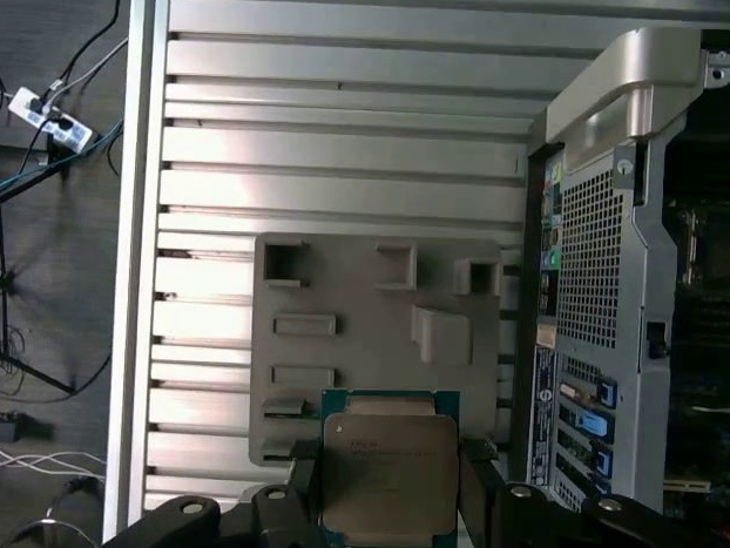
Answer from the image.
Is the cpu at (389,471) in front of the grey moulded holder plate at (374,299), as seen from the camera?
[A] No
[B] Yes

[B]

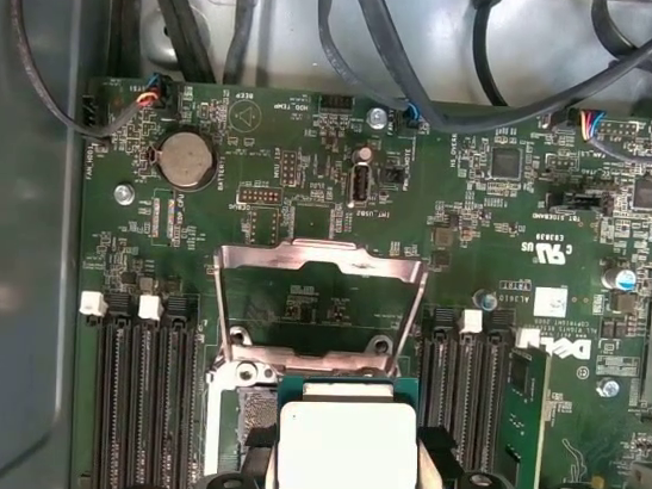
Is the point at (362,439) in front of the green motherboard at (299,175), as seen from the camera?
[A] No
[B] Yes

[B]

